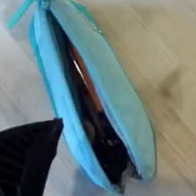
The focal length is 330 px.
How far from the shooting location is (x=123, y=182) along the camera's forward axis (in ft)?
1.15

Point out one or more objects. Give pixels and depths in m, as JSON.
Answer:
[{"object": "bag", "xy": [89, 106], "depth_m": 0.349}]

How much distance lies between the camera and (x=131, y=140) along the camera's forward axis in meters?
0.30

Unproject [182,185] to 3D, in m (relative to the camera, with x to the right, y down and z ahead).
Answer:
(0.095, 0.098, 0.358)

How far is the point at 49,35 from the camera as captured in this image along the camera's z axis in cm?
31.2

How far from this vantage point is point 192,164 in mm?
361

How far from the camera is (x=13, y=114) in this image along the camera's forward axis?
39.8 centimetres

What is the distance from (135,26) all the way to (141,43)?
0.02m

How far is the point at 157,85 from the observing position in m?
0.38

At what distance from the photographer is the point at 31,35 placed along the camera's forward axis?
39.8cm

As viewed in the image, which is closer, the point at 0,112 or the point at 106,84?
the point at 106,84

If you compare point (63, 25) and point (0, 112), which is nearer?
point (63, 25)

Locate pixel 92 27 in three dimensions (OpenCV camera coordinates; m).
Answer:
(-0.005, -0.076, 0.352)

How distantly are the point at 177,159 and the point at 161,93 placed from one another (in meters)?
0.08

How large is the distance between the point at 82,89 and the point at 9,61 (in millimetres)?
114

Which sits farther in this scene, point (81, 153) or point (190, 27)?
point (190, 27)

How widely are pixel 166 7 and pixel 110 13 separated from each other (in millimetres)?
71

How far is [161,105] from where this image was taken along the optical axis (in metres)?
0.38
